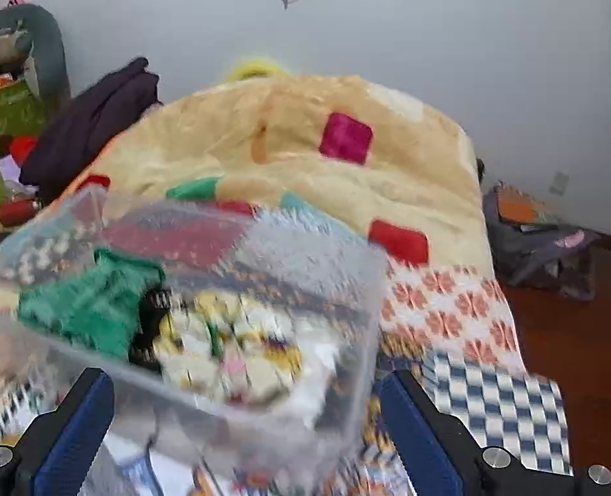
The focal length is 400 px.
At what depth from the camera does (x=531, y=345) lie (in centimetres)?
106.2

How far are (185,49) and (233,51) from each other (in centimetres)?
20.1

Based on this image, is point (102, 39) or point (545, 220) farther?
point (102, 39)

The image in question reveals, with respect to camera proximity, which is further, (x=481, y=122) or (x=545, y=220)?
(x=481, y=122)

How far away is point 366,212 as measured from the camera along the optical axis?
1.909ft

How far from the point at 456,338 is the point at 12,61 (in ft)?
6.259

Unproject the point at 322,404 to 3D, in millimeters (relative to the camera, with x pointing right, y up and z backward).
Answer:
(11, -85, -209)

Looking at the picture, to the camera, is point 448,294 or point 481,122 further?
point 481,122

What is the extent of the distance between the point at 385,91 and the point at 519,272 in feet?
2.828

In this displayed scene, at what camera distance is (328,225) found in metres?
0.505

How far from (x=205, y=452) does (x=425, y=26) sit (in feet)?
4.833

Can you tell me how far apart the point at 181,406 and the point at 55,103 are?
1854mm

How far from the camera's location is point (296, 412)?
0.658 ft

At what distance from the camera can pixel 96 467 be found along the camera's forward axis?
0.167m

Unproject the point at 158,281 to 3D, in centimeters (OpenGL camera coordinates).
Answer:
(-10.7, -2.4, -27.9)

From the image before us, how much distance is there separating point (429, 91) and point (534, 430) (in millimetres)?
1376

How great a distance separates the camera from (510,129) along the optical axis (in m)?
1.397

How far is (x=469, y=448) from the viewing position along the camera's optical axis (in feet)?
0.250

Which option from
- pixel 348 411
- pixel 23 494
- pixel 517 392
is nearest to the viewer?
pixel 23 494

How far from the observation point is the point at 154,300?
257mm

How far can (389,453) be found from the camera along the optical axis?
23.2 cm

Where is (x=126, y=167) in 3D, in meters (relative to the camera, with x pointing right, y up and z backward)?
(-0.321, 0.152, -0.672)

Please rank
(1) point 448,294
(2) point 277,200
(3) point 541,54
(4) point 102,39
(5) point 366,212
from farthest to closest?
(4) point 102,39, (3) point 541,54, (5) point 366,212, (2) point 277,200, (1) point 448,294
